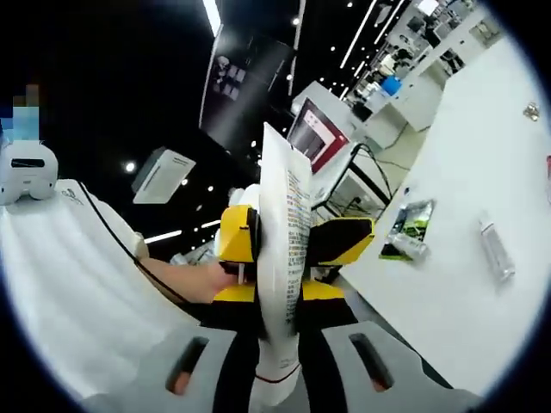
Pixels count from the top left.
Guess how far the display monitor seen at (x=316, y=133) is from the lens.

The camera depth at the display monitor seen at (x=316, y=133) is 25.9in.

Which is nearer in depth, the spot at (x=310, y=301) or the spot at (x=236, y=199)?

Comparing how far the spot at (x=310, y=301) and the spot at (x=236, y=199) are from the camera, the nearer is the spot at (x=310, y=301).

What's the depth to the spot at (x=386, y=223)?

The spot at (x=386, y=223) has a depth from the camera of 16.4in.

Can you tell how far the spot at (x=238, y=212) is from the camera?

From the viewpoint of this photo, the spot at (x=238, y=212) is 3.1in away.

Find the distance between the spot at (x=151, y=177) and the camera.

Seen from the camera, the spot at (x=151, y=177) lies at a depth of 82.0in.

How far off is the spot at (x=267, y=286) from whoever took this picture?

By my estimate, the spot at (x=267, y=286) is 3.4in from the camera.

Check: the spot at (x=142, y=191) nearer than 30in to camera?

no

